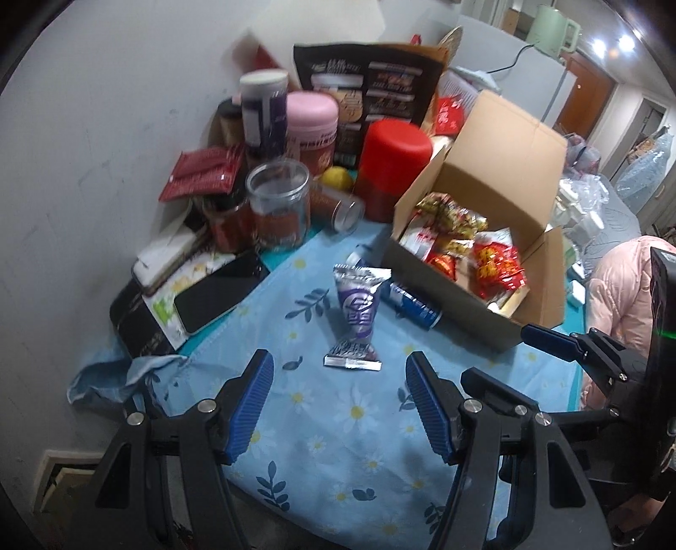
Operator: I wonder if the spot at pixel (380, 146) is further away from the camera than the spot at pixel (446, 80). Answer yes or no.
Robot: No
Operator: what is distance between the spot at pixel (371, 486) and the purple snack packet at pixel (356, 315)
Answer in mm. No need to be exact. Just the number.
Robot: 203
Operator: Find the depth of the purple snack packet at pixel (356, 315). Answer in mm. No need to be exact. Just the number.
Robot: 280
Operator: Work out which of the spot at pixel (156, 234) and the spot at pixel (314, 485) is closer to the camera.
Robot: spot at pixel (314, 485)
